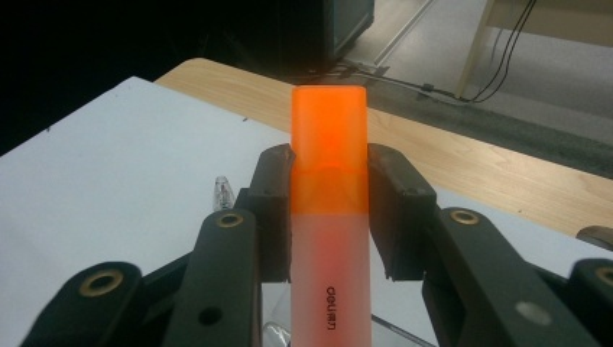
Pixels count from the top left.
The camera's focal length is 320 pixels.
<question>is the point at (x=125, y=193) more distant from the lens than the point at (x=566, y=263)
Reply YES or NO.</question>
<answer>YES</answer>
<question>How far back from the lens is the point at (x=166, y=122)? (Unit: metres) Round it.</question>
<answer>0.36 meters</answer>
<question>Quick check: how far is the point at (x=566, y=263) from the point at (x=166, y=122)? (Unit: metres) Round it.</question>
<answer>0.39 meters</answer>
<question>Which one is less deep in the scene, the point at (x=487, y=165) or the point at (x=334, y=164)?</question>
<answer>The point at (x=334, y=164)</answer>
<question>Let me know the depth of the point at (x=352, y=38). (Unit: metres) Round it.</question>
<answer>1.79 meters</answer>
